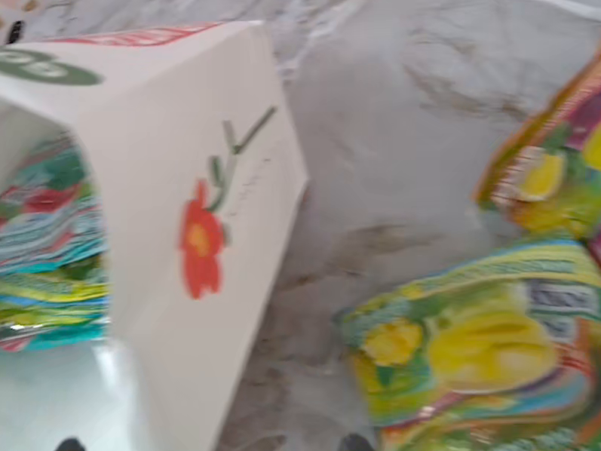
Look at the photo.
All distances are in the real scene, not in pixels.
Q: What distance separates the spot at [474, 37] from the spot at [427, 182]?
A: In the real scene, the spot at [474, 37] and the spot at [427, 182] are separated by 0.130 m, point to point.
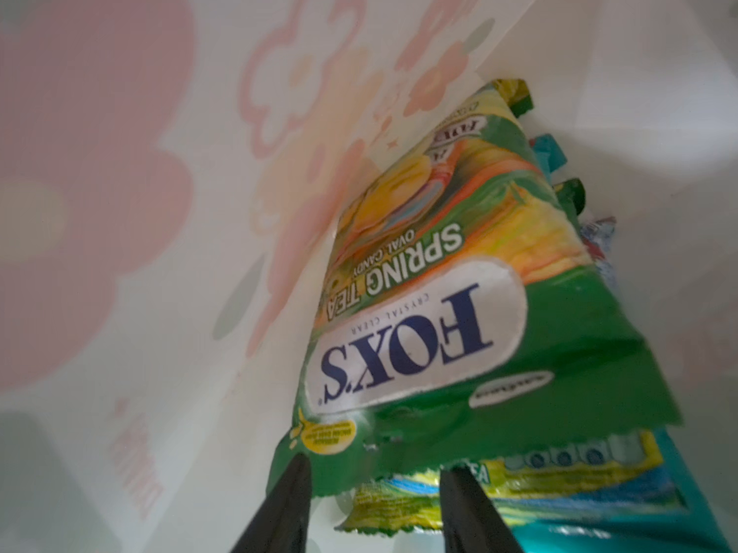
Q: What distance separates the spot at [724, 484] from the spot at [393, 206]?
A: In the real scene, the spot at [724, 484] and the spot at [393, 206] are separated by 0.167 m, point to point.
